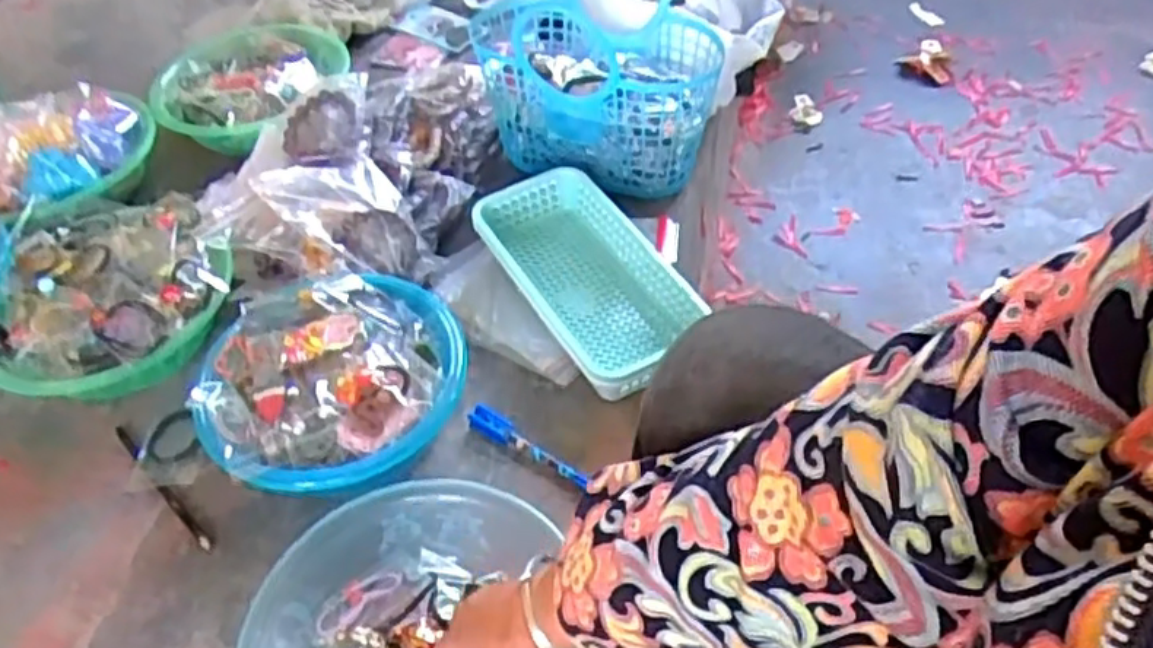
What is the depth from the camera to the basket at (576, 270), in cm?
87.7
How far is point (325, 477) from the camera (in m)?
0.74
